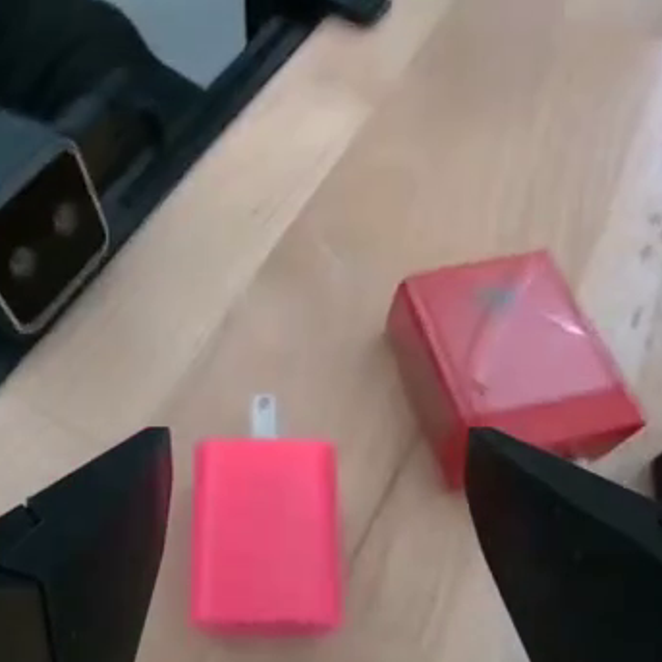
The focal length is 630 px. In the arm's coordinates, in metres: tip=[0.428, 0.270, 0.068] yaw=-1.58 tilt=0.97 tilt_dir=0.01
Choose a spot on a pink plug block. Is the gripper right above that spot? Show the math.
Pink plug block: pixel (267, 531)
Spot straight below the gripper: (311, 500)
Offset right in the image ≈ -0.010 m
Offset up in the image ≈ -0.006 m
Image right, in the arm's axes = (cos(yaw), sin(yaw)) = (cos(-1.58), sin(-1.58)) = (-0.009, -1.000)
Image up, in the arm's axes = (-sin(yaw), cos(yaw)) = (1.000, -0.009)
Move = offset right × image right + offset up × image up = -0.010 × (-0.009, -1.000) + (-0.006) × (1.000, -0.009) = (-0.006, 0.010) m
New position = tip + move = (0.428, 0.270) + (-0.006, 0.010) = (0.422, 0.280) m
Distance to move = √((-0.006)² + 0.010²) = 0.012 m
Lined up (within 0.02 m)? 0.012 < 0.02, so yes
